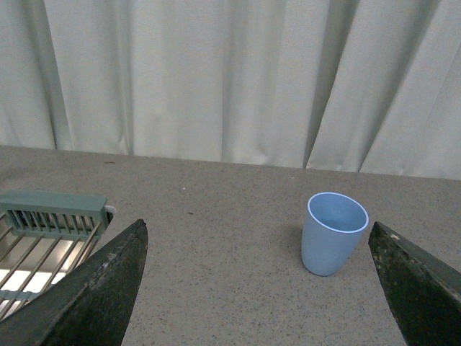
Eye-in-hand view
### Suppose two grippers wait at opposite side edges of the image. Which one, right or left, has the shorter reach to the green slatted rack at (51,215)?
Left.

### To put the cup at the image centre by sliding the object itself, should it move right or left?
Left.

